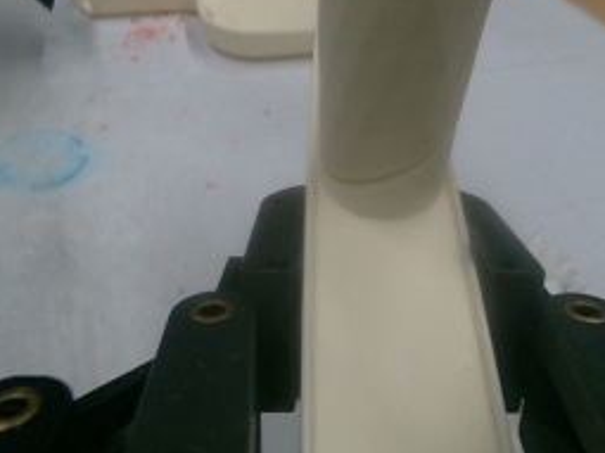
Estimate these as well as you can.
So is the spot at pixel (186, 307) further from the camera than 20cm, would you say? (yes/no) no
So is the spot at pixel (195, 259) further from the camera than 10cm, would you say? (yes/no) yes
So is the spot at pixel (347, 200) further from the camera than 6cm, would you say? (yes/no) yes
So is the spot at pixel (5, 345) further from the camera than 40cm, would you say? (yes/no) no
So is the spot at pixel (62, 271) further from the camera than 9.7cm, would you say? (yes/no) yes
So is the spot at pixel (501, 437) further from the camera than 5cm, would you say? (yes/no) yes
